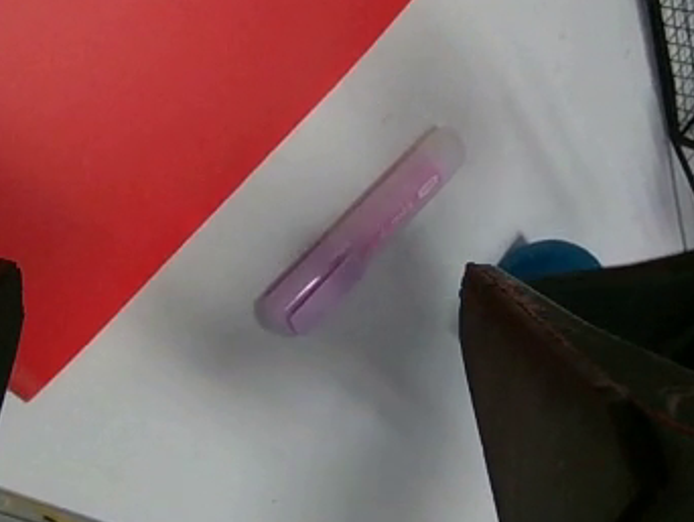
### What's nearer the camera in this picture, the surface at (262, 240) or the surface at (528, 155)?
the surface at (262, 240)

### Figure out whether the surface at (92, 334) or the surface at (524, 425) is nearer the camera.
the surface at (524, 425)

### What is the distance between the camera and the surface at (630, 112)? Roughly is fine. Say it as you would aloud.
forty-eight centimetres

### Find the distance between the surface at (684, 344) and the camera. Roughly is fine. Say it as you would aloud.
twenty-nine centimetres

### i need the depth for the surface at (483, 139)
Roughly is fine. Say it as you would aloud.
thirty-nine centimetres

### Distance of the surface at (483, 139) relative to the surface at (528, 155)? Roughly is fine. Say it as you would aloud.
four centimetres

### how far apart the surface at (630, 112) and the surface at (262, 240)
Roughly is fine. Say it as you would aloud.
twenty-seven centimetres

### How far is it from the surface at (524, 425) over to the surface at (684, 344)? Roughly is fine. Say it as you would aloud.
nineteen centimetres

